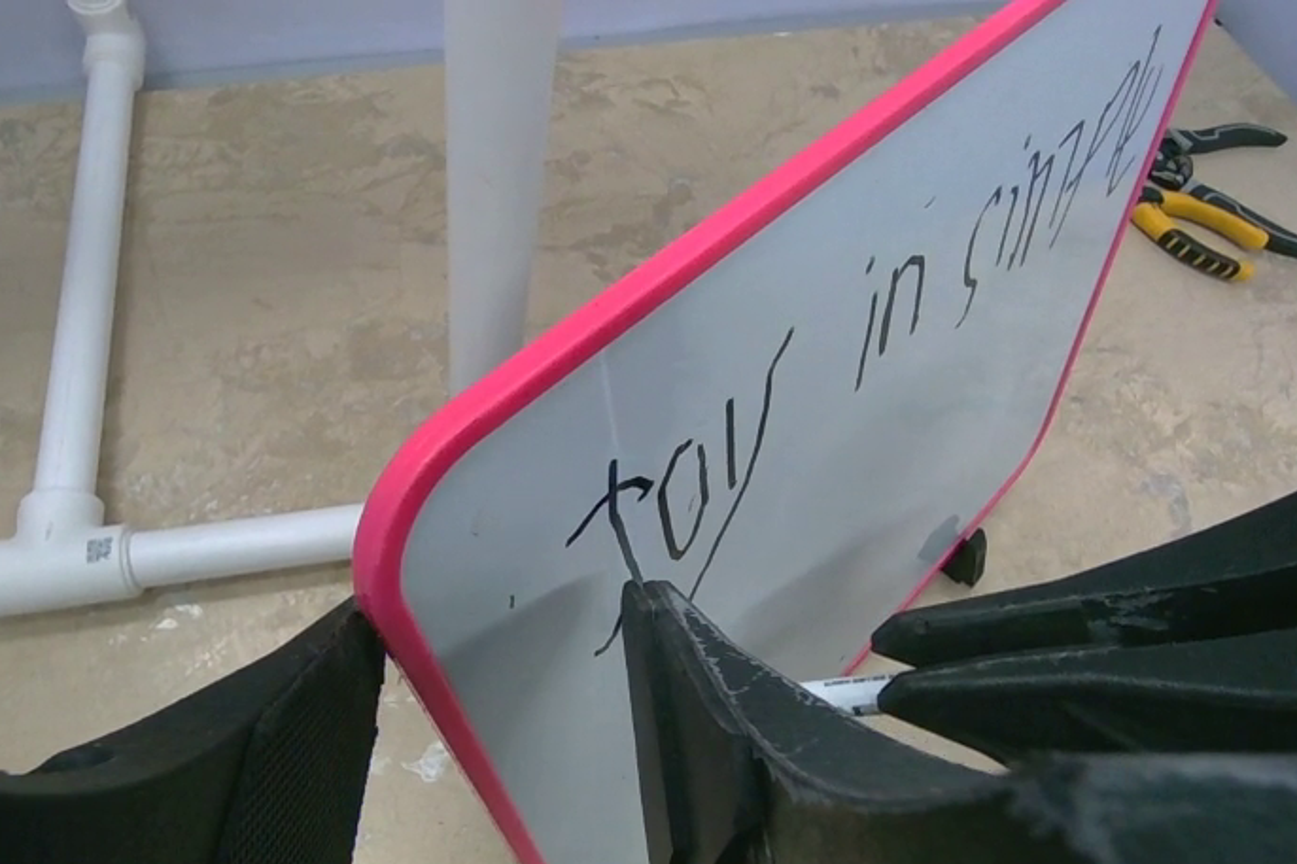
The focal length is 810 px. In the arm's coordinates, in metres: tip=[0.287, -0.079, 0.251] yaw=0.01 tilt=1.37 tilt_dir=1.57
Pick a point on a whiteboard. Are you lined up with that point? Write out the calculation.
Whiteboard: at (753, 435)
Spot straight below the gripper: (518, 594)
Offset right in the image: about 0.052 m
Offset up in the image: about 0.043 m
Image right, in the arm's axes = (cos(yaw), sin(yaw)) = (cos(0.01), sin(0.01)) = (1.000, 0.010)
Image up, in the arm's axes = (-sin(yaw), cos(yaw)) = (-0.010, 1.000)
Move = offset right * image right + offset up * image up = 0.052 * (1.000, 0.010) + 0.043 * (-0.010, 1.000) = (0.052, 0.044) m
Goal = tip + move = (0.287, -0.079) + (0.052, 0.044) = (0.339, -0.035) m
Distance to move = sqrt(0.052^2 + 0.044^2) = 0.068 m
Lined up (within 0.02 m)? 0.068 >= 0.02, so no
